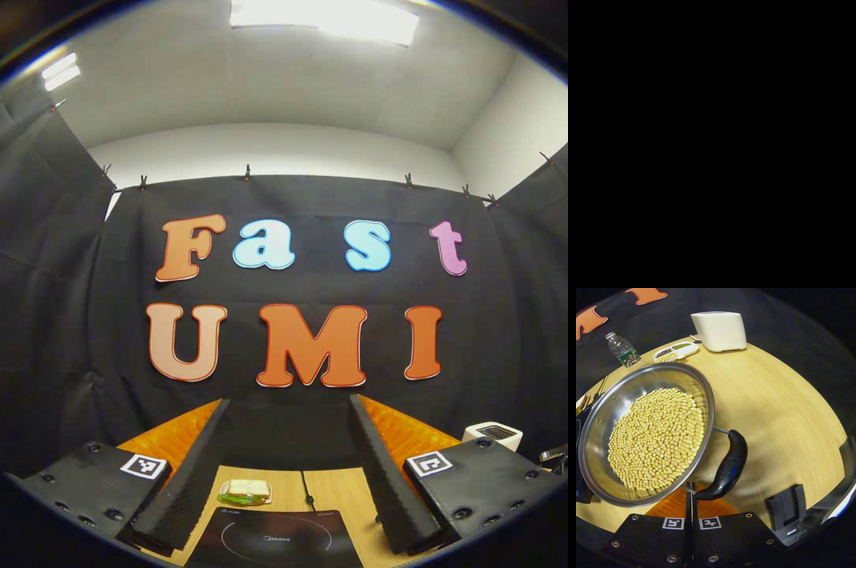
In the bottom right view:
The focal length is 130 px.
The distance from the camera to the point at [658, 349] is thirty-nine centimetres.
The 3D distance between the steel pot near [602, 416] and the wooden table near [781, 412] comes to thirty-three centimetres.
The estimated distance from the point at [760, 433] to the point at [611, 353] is seventy-one centimetres.
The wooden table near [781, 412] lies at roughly eighteen centimetres from the camera.
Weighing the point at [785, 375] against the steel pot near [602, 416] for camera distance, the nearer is the steel pot near [602, 416].
